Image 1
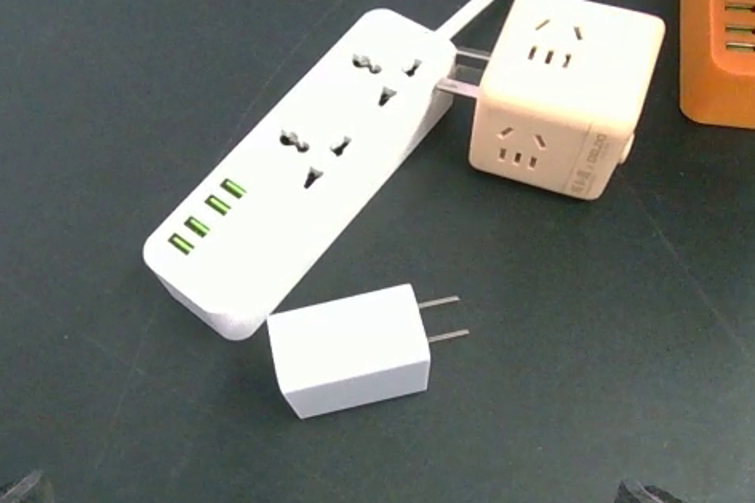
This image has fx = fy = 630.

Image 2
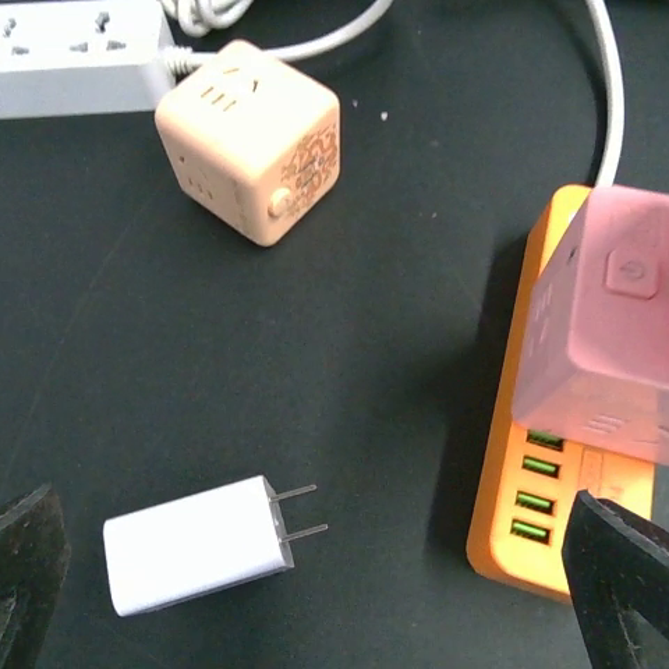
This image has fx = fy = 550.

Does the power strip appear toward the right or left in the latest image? Right
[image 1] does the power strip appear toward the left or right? Left
